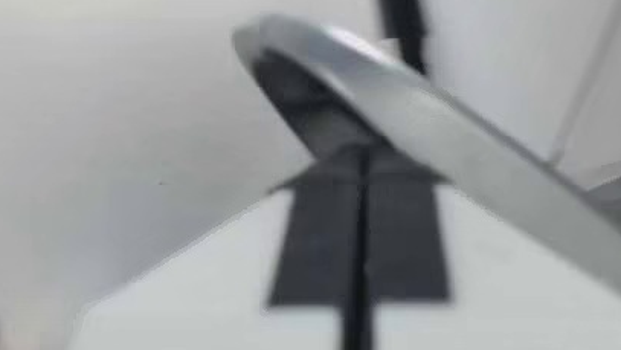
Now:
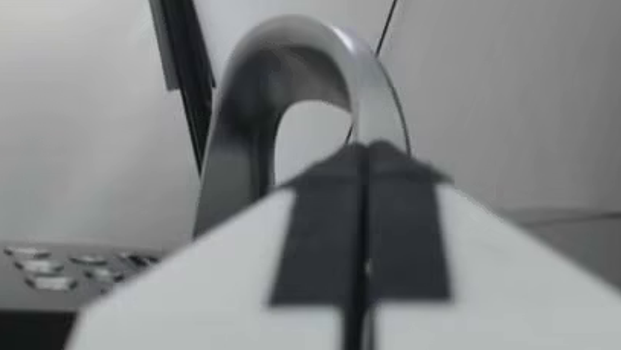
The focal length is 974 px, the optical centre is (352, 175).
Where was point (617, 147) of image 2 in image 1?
out of view
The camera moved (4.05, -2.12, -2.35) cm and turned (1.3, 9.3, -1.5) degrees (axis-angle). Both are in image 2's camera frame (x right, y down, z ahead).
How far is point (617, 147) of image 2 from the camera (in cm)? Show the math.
Same point in image 1: out of view, so can't triangulate
Estimated depth ~ 40.3 cm
